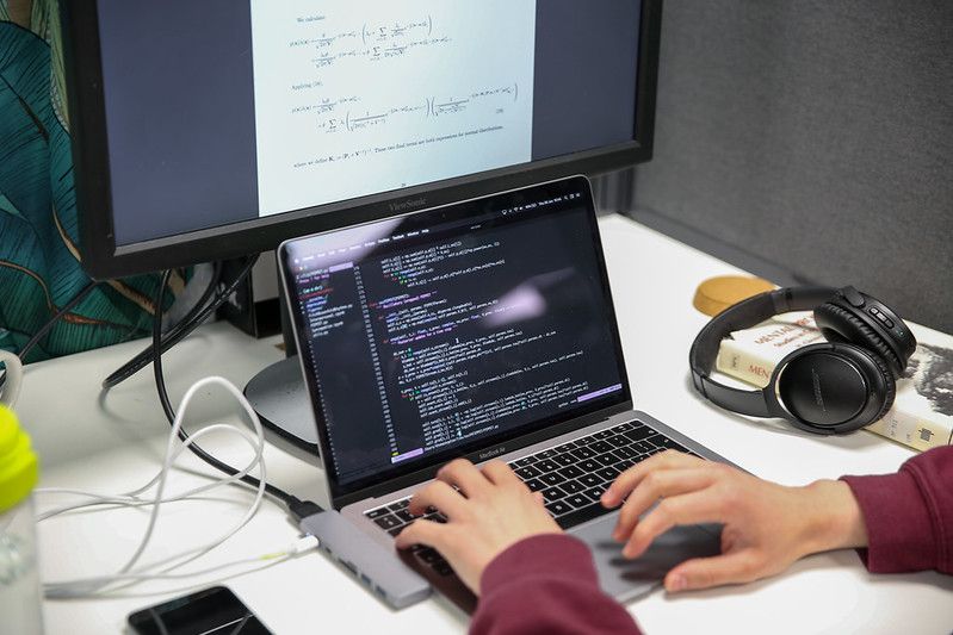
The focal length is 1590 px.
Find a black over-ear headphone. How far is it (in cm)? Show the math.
Position in the image: (817, 368)
Endpoints: (688, 361), (913, 352)
Apparent size = sqrt((913 - 688)^2 + (361 - 352)^2) = 225 px
Physical size: about 18.5 cm
Depth = focal length * physical size / apparent size = 1590 * 18.5 / 225 = 130.7 cm
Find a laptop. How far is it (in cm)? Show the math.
Position in the image: (471, 377)
Endpoints: (342, 230), (657, 584)
Apparent size = sqrt((657 - 342)^2 + (584 - 230)^2) = 474 px
Physical size: about 36.4 cm
Depth = focal length * physical size / apparent size = 1590 * 36.4 / 474 = 122.1 cm
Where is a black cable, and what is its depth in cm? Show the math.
Position in the image: (181, 430)
Endpoints: (162, 275), (289, 509)
Apparent size = sqrt((289 - 162)^2 + (509 - 275)^2) = 266 px
Physical size: about 20.5 cm
Depth = focal length * physical size / apparent size = 1590 * 20.5 / 266 = 122.5 cm
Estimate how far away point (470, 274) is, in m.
1.24
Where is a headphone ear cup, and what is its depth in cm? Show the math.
Position in the image: (834, 387)
Endpoints: (775, 386), (896, 388)
Apparent size = sqrt((896 - 775)^2 + (388 - 386)^2) = 121 px
Physical size: about 9.8 cm
Depth = focal length * physical size / apparent size = 1590 * 9.8 / 121 = 128.8 cm
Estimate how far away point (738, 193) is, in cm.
172.3
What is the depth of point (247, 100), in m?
1.22
